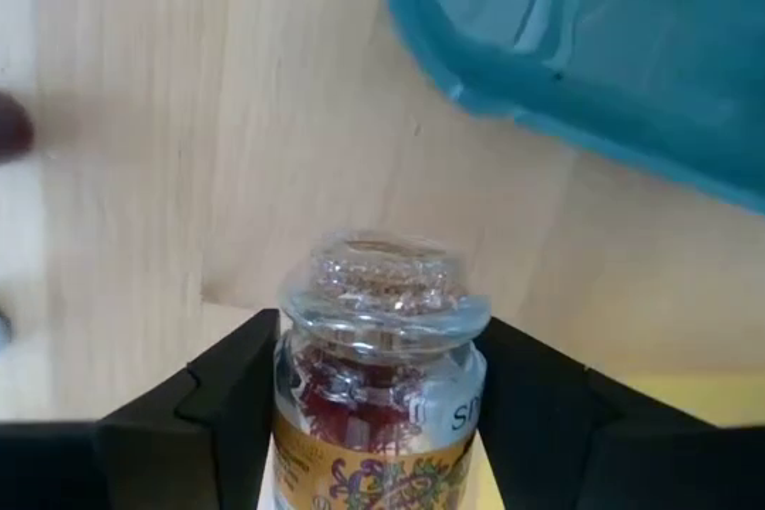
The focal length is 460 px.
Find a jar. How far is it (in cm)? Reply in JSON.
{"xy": [381, 366], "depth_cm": 7.4}
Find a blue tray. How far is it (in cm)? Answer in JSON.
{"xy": [646, 78], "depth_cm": 11.0}
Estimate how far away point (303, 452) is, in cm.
7.9
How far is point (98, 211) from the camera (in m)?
0.13
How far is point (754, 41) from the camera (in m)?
0.11
